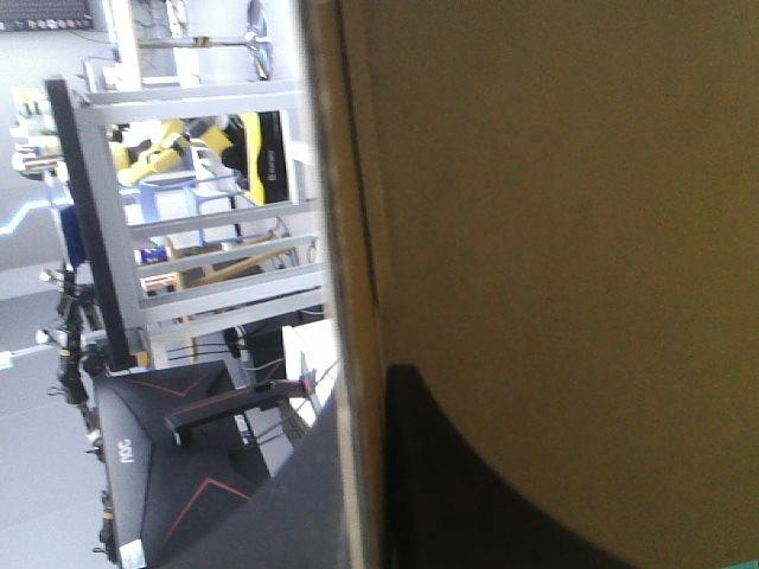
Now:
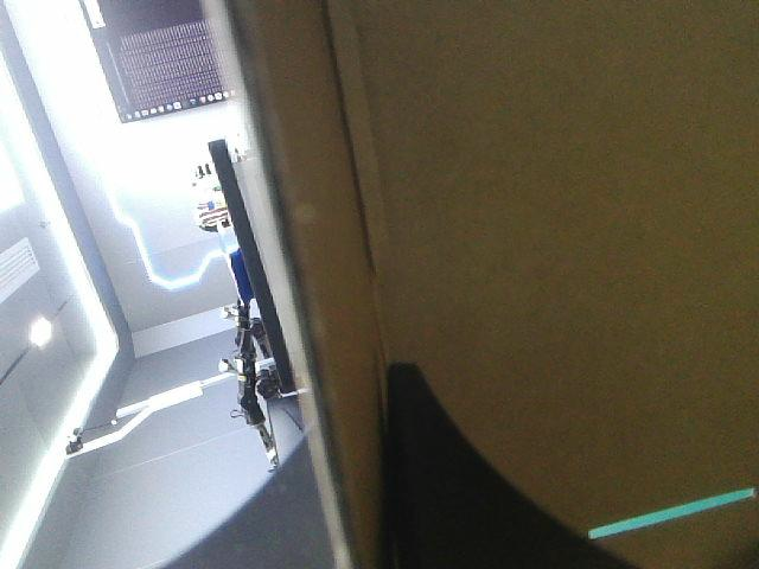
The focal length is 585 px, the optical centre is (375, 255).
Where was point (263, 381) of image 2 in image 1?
[90, 357]
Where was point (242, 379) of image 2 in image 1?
[65, 354]
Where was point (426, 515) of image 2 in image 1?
on the gripper
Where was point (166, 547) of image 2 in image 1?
out of view
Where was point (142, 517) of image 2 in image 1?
out of view
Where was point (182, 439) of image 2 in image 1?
out of view
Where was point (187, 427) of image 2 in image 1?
out of view
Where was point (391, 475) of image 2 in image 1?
on the gripper
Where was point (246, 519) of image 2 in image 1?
on the gripper
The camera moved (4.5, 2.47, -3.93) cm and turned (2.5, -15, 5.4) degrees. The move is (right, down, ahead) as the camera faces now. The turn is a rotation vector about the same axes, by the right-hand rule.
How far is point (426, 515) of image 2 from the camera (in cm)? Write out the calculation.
In image 1: it moves with the camera, so can't triangulate
Depth by eye: about 6.8 cm
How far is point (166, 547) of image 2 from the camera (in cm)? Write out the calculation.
In image 1: out of view, so can't triangulate
Depth by eye: about 351.2 cm
